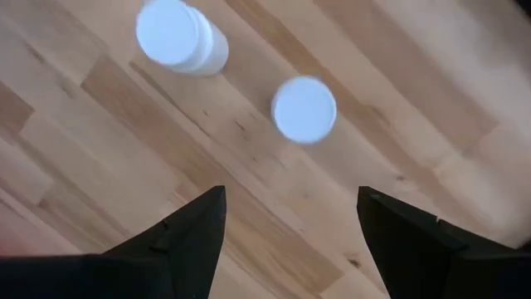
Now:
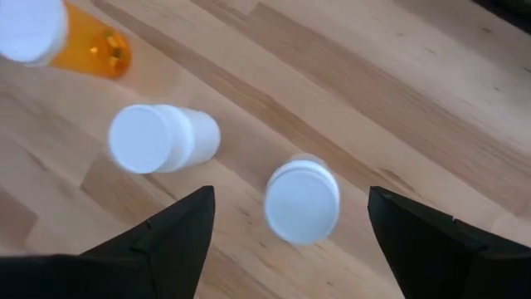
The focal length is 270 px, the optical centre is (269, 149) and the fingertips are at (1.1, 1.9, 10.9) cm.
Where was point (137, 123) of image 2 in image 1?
[167, 16]
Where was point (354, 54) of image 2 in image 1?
out of view
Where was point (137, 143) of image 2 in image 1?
[164, 35]
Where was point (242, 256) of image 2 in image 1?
[237, 168]
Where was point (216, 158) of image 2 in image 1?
[222, 73]
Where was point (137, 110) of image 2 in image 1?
[167, 3]
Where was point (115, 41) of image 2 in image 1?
out of view
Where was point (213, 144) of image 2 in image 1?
[223, 58]
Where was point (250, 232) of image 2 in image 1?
[243, 147]
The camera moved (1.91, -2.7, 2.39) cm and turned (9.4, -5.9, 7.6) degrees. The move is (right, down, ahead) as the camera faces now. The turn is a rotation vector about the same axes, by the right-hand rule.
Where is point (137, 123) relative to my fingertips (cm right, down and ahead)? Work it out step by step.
Match in image 1: (167, 16)
Lens distortion: small
With the camera's turn undone = (167, 16) rotated by (-9.4, 5.9, -7.6) degrees = (190, 82)
Disparity in x = 190 - 137 = 53 px
Pixels from centre = 190 - 269 = -79 px
Depth = (focal length * move right - pixels from centre * move ahead) / disparity = (270 * 1.91 - (-79) * 2.39) / 53 = (515.7 - (-188.81)) / 53 = 704.51 / 53 = 13.3 cm
Right of the camera = (x - centre x) * depth / focal length = (137 - 269) * 13.3 / 270 = -6.5 cm
Down from the camera = (y - centre y) * depth / focal length = (123 - 149) * 13.3 / 270 = -1.3 cm
Offset = (right, down, depth) - fingertips = (-6.5, -1.3, 13.3) - (1.1, 1.9, 10.9) = (-7.6, -3.2, 2.4) cm
Between the fingers? no
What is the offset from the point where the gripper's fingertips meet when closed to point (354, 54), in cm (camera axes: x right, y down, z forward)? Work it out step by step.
Match in image 1: out of view, so can't triangulate
Depth by eye ≈ 18.3 cm
Right of the camera = (x - centre x) * depth / focal length = (354 - 269) * 18.3 / 270 = 5.8 cm
Down from the camera = (y - centre y) * depth / focal length = (54 - 149) * 18.3 / 270 = -6.4 cm
Offset = (right, down, depth) - fingertips = (5.8, -6.4, 18.3) - (1.1, 1.9, 10.9) = (4.7, -8.3, 7.4) cm
Between the fingers? no
